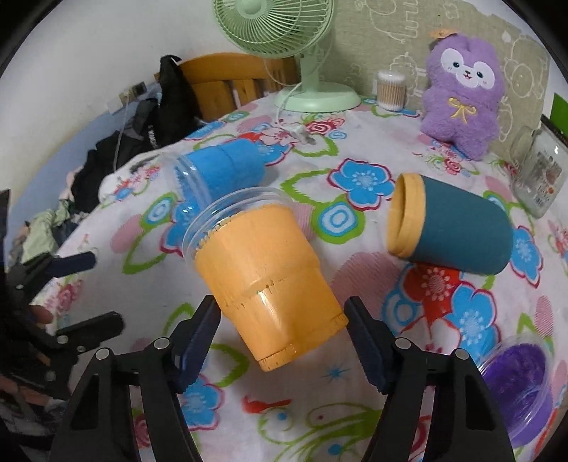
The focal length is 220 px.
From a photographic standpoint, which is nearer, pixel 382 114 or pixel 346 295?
pixel 346 295

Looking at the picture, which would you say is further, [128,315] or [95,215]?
[95,215]

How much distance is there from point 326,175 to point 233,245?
6.31 inches

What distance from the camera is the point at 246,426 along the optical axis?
0.101 m

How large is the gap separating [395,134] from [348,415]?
33.8 cm

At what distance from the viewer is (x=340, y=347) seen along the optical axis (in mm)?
126

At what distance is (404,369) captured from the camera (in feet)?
0.188

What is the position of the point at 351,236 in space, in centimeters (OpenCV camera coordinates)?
(5.7, -0.6, 17.3)

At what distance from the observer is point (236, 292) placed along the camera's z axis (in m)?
0.093

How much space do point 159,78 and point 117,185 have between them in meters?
0.660

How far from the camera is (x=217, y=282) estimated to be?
0.322 feet

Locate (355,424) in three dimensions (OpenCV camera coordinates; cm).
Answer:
(4.4, 11.1, 9.4)

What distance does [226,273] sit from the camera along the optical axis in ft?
0.313

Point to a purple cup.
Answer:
(518,384)

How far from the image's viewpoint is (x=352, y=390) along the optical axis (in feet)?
0.354

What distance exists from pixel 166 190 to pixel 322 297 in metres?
0.248

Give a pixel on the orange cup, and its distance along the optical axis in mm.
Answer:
[270, 281], 91 mm

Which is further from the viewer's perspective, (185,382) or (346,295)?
(346,295)

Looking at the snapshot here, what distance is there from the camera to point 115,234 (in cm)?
22.2
